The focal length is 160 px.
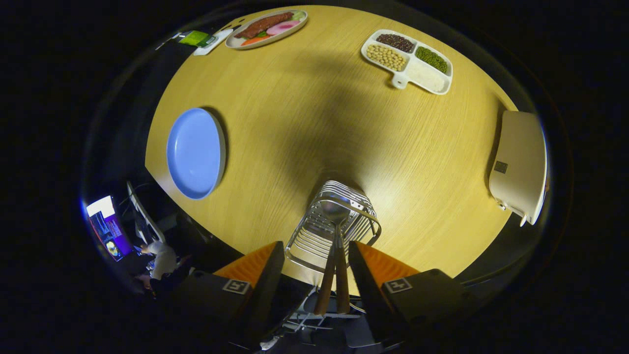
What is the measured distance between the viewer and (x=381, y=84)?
18.2 centimetres

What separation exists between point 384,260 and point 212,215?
1.191 ft

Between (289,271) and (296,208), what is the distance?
0.190 metres

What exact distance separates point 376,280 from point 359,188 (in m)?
0.163

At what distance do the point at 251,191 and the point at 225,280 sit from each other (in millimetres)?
220

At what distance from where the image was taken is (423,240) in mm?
219

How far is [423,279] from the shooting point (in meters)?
0.057

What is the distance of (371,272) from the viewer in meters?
0.084

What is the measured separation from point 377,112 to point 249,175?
0.234 meters

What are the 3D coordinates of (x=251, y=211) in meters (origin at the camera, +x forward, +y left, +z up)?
(0.276, 0.123, -0.058)

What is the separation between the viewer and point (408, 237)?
22.4cm

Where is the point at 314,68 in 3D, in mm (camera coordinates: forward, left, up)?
(196, 6, 213)

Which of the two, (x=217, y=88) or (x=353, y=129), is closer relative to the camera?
(x=353, y=129)

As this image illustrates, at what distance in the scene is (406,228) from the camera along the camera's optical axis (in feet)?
0.726

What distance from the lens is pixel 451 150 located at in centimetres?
17.9

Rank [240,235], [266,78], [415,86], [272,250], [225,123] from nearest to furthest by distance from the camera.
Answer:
[272,250], [415,86], [266,78], [225,123], [240,235]

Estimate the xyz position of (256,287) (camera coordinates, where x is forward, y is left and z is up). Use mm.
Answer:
(65, 33, -65)

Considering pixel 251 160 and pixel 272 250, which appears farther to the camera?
pixel 251 160

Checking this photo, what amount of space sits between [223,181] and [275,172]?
122 mm

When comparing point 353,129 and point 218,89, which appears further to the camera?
point 218,89

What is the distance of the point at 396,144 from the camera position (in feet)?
0.655

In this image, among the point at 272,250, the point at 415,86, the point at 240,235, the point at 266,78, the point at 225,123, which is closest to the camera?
the point at 272,250

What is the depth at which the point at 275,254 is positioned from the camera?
0.111 meters
